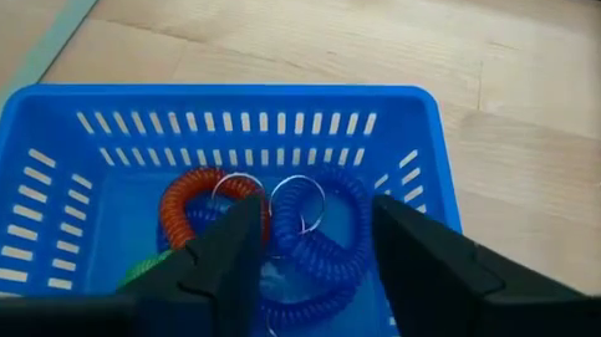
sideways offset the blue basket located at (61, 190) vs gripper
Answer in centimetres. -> For the fingers to line up with the blue basket located at (61, 190), the hand should shift 9.8 centimetres left.
